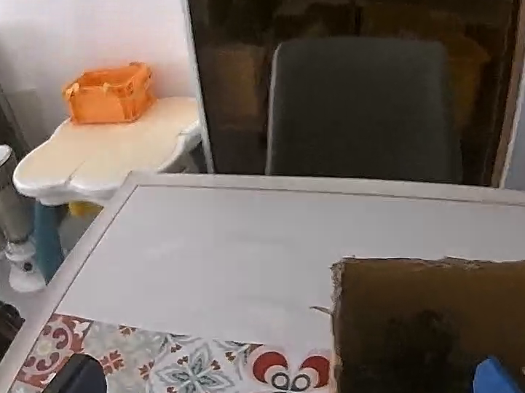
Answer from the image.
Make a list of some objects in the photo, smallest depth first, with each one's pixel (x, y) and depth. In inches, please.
1. dark gray chair: [344, 107], 34.4 in
2. cardboard box: [234, 73], 46.5 in
3. white side table: [84, 163], 48.8 in
4. orange plastic basket: [121, 94], 53.3 in

